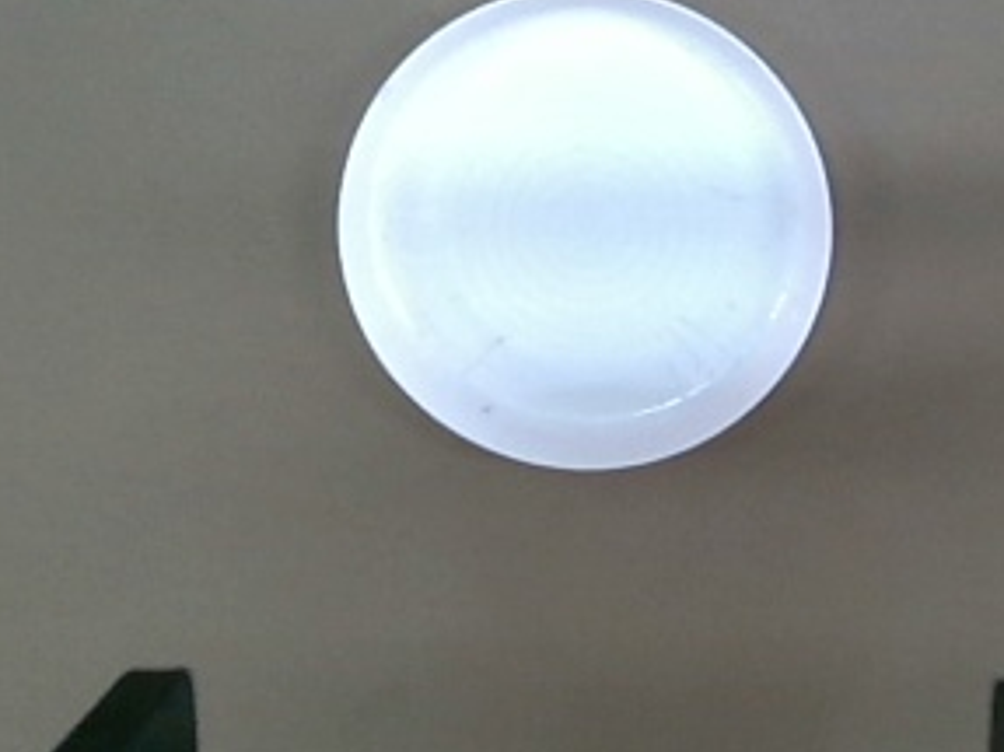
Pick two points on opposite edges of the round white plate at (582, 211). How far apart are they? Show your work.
True size ≈ 18.4 cm
Edge pixels: (341, 227), (830, 227)
Apparent size = 830 - 341 = 489 px
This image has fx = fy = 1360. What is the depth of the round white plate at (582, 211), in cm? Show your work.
Distance from the camera = focal length * true size / apparent size = 1360 * 18.4 / 489 = 51.2 cm
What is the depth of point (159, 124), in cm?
51.7
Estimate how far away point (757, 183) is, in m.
0.512
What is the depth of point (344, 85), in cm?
51.6
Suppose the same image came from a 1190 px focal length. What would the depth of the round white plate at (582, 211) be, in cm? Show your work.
Distance from the camera = focal length * true size / apparent size = 1190 * 18.4 / 489 = 44.8 cm
